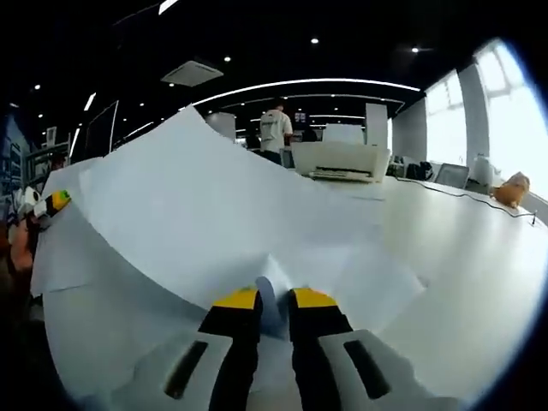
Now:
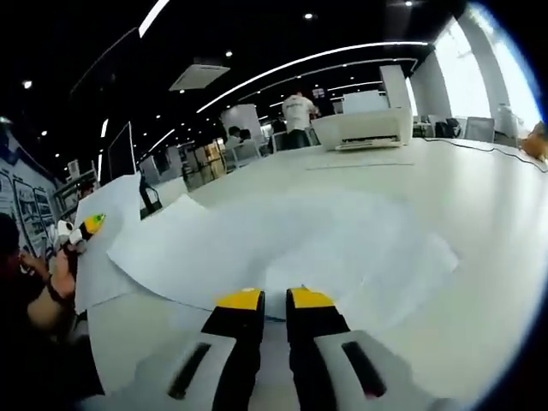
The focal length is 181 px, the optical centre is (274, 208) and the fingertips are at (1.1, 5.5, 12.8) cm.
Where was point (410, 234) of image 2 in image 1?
[380, 261]
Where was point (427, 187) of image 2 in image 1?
[396, 223]
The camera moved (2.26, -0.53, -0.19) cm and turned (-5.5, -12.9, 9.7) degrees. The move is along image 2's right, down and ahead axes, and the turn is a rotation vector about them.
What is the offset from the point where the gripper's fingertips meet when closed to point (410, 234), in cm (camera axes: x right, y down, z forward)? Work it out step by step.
Match in image 1: (380, 261)
Lens distortion: too large to triangulate
Depth ≈ 13.8 cm
Right of the camera ≈ 13.3 cm
Down from the camera ≈ 2.5 cm
From the fingertips = (right, down, depth) - fingertips = (13.3, 2.5, 13.8) - (1.1, 5.5, 12.8) = (12.2, -3.0, 1.0) cm
Would closing now pinch that exact spot? no
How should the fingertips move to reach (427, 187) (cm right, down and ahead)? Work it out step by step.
Match in image 1: (396, 223)
Lens distortion: too large to triangulate
Depth ≈ 20.7 cm
Right of the camera ≈ 24.2 cm
Down from the camera ≈ -3.2 cm
From the fingertips = (right, down, depth) - fingertips = (24.2, -3.2, 20.7) - (1.1, 5.5, 12.8) = (23.1, -8.7, 7.9) cm
Would closing now pinch that exact spot? no
